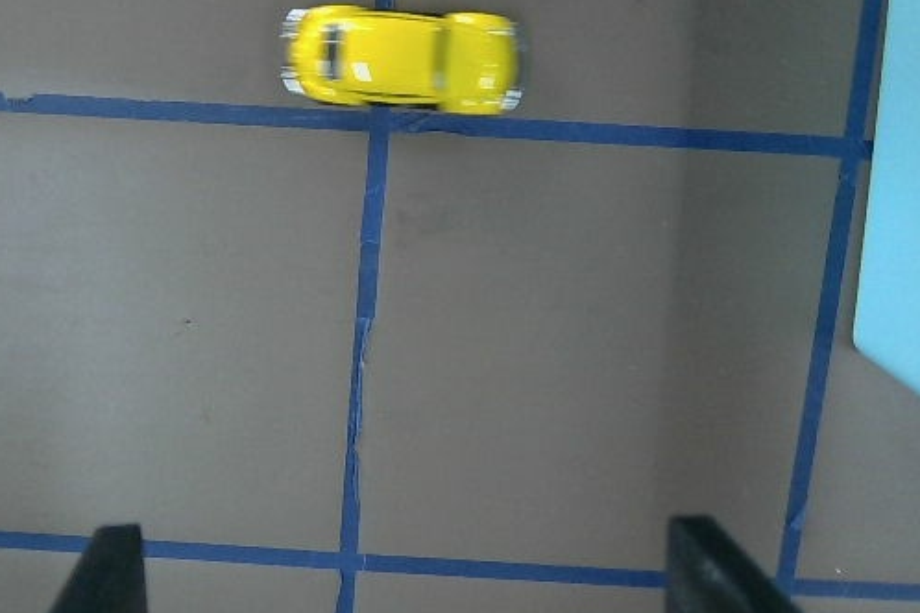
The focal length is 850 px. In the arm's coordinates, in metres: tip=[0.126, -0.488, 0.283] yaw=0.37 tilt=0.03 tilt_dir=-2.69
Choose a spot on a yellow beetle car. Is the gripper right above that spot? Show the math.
Yellow beetle car: pixel (351, 54)
Spot straight below the gripper: (377, 288)
Gap right in the image ~ -0.011 m
Gap up in the image ~ 0.117 m
Image right, in the arm's axes = (cos(yaw), sin(yaw)) = (cos(0.37), sin(0.37)) = (0.932, 0.362)
Image up, in the arm's axes = (-sin(yaw), cos(yaw)) = (-0.362, 0.932)
Move = gap right * image right + gap up * image up = -0.011 * (0.932, 0.362) + 0.117 * (-0.362, 0.932) = (-0.053, 0.105) m
Target = tip + move = (0.126, -0.488) + (-0.053, 0.105) = (0.073, -0.383) m
Length of the move = sqrt((-0.053)**2 + 0.105**2) = 0.118 m
Lined up (within 0.02 m)? 0.118 >= 0.02, so no
